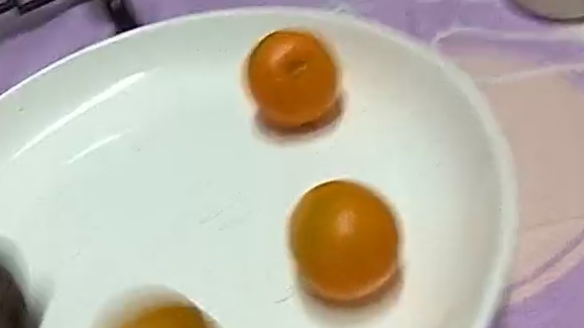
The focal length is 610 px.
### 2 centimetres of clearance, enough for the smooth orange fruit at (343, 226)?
no

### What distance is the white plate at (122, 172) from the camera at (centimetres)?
approx. 27.5 centimetres

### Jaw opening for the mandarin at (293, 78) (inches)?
approx. 1.5 inches

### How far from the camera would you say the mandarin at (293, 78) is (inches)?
approx. 9.5 inches

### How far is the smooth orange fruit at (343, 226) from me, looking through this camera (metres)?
approx. 0.178 metres

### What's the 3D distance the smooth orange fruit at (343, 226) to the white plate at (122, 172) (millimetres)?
approx. 127 millimetres

